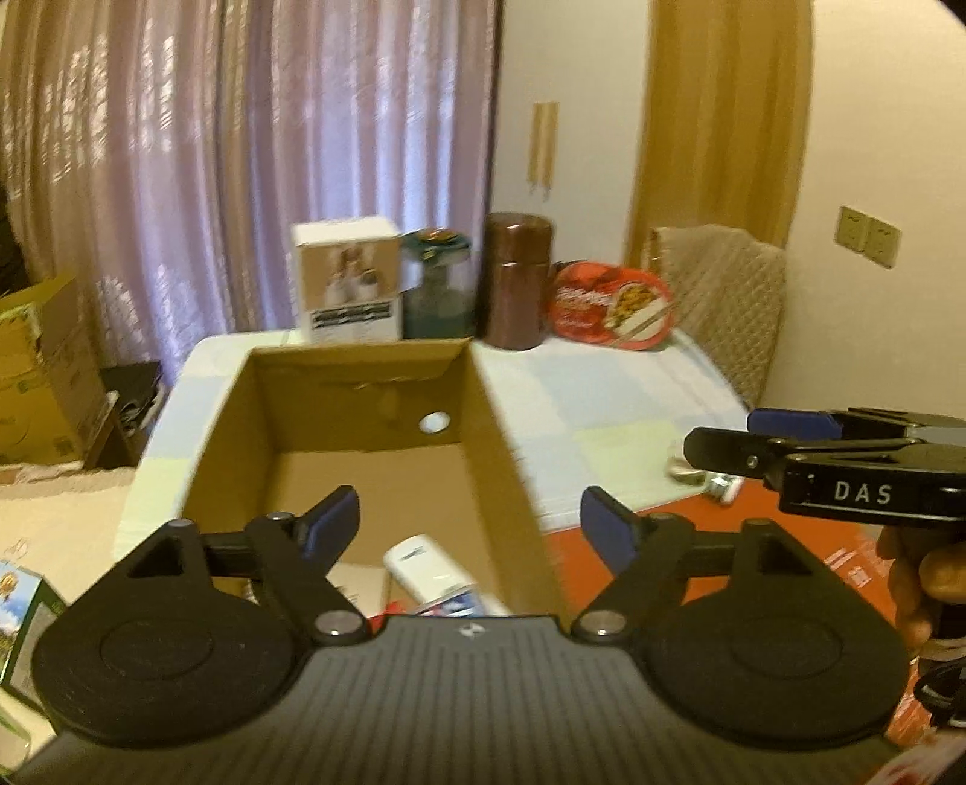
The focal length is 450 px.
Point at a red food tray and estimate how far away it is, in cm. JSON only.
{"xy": [610, 305], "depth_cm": 69.1}
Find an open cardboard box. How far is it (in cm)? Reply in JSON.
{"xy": [495, 438], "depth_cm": 33.3}
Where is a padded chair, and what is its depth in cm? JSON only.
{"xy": [719, 296], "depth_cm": 80.5}
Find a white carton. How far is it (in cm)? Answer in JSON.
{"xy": [348, 281], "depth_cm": 54.8}
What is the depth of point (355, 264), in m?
0.540
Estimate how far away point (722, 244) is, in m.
0.767
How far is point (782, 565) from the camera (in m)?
0.072
